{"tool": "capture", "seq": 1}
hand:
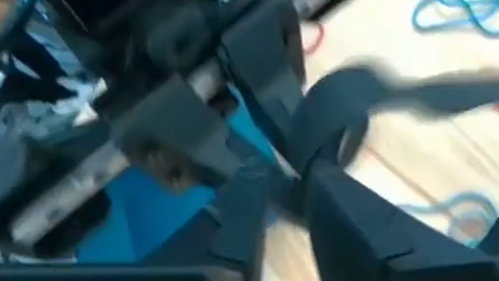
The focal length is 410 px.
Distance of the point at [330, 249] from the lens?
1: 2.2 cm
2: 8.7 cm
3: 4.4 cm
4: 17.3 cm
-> 2
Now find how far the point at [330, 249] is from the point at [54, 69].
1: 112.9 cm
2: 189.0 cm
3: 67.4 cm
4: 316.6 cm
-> 2
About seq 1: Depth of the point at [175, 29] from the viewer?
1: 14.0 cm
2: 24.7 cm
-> 1
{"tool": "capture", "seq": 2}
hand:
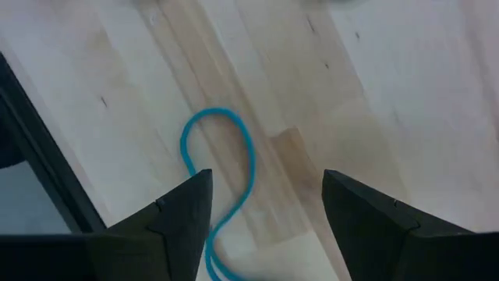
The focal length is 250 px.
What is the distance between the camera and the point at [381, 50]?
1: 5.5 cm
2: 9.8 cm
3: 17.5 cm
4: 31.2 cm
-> 2
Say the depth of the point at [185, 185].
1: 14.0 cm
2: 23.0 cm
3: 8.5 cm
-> 3
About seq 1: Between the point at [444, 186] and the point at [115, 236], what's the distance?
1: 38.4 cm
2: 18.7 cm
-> 1
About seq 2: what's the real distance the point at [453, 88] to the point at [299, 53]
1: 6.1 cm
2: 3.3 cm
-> 1
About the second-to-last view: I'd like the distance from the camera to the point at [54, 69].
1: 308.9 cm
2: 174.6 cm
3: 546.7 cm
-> 2
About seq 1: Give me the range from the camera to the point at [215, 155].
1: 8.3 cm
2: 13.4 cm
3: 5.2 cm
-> 2
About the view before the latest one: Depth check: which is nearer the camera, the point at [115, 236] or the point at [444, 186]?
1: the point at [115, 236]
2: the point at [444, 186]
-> 2
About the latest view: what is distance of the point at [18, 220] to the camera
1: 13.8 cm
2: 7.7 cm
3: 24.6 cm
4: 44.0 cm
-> 1
